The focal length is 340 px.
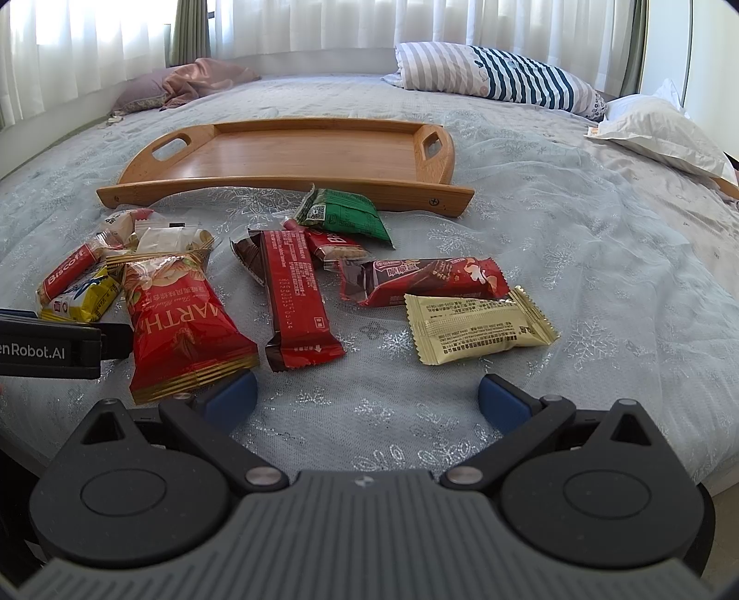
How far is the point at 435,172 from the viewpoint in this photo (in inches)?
11.17

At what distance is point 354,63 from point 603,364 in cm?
172.9

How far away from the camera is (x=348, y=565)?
1.43 inches

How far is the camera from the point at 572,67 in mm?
1226

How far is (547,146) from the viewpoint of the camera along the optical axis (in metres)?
0.407

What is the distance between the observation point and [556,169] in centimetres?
36.1

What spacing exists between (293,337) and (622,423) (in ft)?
0.422

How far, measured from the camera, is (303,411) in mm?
133

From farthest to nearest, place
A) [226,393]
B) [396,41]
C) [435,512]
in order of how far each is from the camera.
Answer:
1. [396,41]
2. [226,393]
3. [435,512]

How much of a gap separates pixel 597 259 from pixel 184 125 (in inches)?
29.66

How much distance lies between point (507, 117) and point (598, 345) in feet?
2.707

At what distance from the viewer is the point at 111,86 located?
2.991 feet

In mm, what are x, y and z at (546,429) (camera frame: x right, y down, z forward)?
(43, 32, 69)

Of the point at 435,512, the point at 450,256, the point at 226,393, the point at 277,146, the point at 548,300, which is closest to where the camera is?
the point at 435,512

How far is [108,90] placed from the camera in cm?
91.2

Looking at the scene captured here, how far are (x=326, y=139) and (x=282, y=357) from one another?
13.65 inches

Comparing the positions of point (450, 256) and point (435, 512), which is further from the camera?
point (450, 256)

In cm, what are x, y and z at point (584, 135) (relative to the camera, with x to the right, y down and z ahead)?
(60.4, -43.9, 74.0)

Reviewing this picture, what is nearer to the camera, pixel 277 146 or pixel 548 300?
pixel 548 300

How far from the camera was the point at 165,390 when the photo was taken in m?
0.123

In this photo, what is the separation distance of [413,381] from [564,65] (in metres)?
1.878

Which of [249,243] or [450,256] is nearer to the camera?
[249,243]

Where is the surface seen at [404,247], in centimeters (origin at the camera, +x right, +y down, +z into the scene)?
(2.6, -3.0, 22.5)
